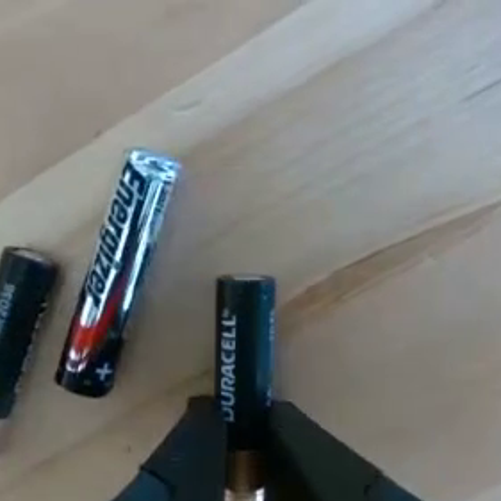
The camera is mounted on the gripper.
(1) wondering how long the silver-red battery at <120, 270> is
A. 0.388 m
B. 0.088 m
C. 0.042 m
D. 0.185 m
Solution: C.
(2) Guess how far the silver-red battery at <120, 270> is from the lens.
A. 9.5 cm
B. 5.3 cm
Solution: A.
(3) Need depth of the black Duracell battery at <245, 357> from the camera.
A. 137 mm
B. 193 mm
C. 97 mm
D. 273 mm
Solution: C.
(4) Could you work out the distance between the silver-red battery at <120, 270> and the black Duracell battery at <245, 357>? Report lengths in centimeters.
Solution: 2.5 cm.
